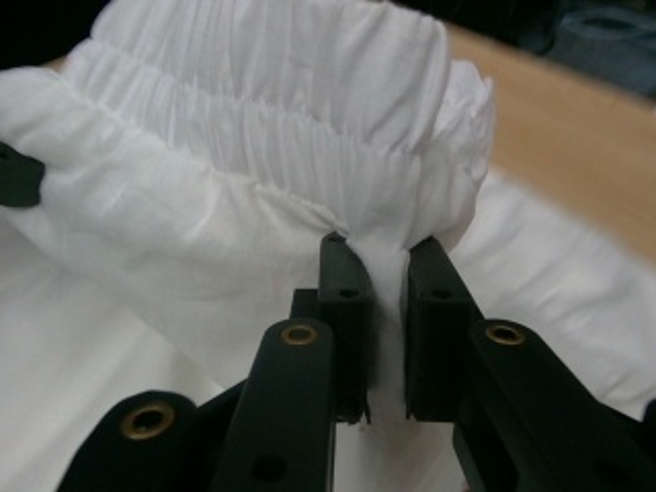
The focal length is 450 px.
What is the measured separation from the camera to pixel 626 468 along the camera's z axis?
0.046 m

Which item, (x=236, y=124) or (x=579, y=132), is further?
(x=579, y=132)

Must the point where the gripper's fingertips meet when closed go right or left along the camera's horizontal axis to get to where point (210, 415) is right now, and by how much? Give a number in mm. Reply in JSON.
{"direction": "left", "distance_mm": 26}

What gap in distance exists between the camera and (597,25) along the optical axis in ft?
5.635

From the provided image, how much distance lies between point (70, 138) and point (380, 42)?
0.376ft

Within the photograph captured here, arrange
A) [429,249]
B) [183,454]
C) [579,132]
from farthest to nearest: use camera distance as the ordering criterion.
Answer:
[579,132]
[429,249]
[183,454]

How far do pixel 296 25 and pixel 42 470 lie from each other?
22.7 cm

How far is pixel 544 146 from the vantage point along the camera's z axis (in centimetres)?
34.8

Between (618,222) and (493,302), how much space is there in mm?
115

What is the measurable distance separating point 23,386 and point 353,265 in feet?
0.767

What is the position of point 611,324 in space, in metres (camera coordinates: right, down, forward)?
(0.161, 0.045, 0.249)

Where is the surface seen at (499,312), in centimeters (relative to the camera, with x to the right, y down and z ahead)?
(9.9, 3.8, 25.6)

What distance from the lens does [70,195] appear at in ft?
0.511

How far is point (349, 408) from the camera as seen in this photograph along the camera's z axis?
8.4 centimetres

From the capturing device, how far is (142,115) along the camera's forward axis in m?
0.164

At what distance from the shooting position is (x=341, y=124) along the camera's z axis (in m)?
0.117

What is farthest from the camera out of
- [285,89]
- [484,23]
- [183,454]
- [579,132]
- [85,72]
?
[484,23]

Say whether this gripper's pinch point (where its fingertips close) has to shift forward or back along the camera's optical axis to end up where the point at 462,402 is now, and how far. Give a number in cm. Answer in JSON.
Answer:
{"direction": "back", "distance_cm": 3.3}

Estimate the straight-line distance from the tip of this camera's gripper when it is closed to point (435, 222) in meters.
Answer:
0.021

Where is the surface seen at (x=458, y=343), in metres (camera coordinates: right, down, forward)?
(0.023, 0.017, 0.078)

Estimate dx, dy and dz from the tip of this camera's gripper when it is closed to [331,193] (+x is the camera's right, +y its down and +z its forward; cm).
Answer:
(-0.9, -2.1, 1.0)

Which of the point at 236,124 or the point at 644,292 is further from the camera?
the point at 644,292

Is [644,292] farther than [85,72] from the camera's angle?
Yes

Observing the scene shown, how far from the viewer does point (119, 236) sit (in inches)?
5.90

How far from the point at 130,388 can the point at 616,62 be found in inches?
73.61

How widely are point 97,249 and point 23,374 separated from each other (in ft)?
0.449

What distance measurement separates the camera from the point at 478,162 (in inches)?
4.66
